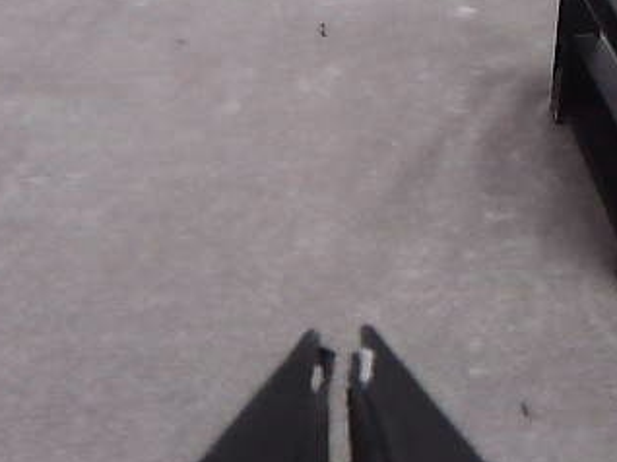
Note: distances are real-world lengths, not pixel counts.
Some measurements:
What distance separates pixel (385, 115) from pixel (59, 247)? Answer: I'd say 148 mm.
Am I right that pixel (39, 173) is closer to the camera than pixel (608, 18), or not? Return a boolean. Answer: False
How far from pixel (39, 173) is pixel (427, 0)? Answer: It comes to 229 mm.
What distance separates pixel (59, 247) from the camera? Answer: Pixel (59, 247) sits about 336 mm away.
Verify: pixel (385, 115) has smaller depth from the camera than pixel (427, 0). Return a boolean. Answer: True
Figure out whether pixel (189, 16) or pixel (328, 323) is nearer the camera. Answer: Pixel (328, 323) is closer.
Length of the straight line joining pixel (608, 18) and pixel (328, 323)? Answer: Roughly 137 mm.
